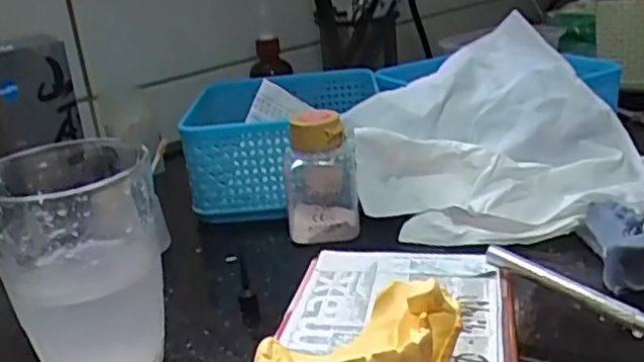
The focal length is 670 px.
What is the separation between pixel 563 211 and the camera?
1.187 feet

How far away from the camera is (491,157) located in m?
0.374

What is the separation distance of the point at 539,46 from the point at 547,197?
0.435 ft

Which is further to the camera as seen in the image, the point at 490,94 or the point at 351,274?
the point at 490,94

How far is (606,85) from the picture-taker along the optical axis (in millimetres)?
438

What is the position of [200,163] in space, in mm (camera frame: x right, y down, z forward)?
(-76, -11, 419)

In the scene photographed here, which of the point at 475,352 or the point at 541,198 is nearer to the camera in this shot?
the point at 475,352

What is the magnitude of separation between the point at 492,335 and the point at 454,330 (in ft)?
0.146

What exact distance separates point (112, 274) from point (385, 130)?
19.0 centimetres

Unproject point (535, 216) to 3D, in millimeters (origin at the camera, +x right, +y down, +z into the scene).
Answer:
(116, 20, 364)

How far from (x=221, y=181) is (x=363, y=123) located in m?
0.099

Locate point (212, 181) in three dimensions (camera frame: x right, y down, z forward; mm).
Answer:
(-69, 0, 423)

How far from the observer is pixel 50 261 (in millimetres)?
239

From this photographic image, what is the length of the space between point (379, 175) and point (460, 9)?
0.626m

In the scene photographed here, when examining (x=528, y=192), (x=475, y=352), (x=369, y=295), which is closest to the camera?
(x=475, y=352)

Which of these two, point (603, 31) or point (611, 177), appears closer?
point (611, 177)

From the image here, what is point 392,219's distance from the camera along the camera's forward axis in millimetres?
390

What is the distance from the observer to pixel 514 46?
0.445m

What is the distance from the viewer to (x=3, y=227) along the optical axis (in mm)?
236

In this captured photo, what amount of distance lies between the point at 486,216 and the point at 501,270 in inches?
2.59

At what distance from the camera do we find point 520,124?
0.392 metres

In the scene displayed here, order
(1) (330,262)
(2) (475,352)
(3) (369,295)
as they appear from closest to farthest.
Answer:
(2) (475,352), (3) (369,295), (1) (330,262)

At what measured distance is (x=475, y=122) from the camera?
0.396 m
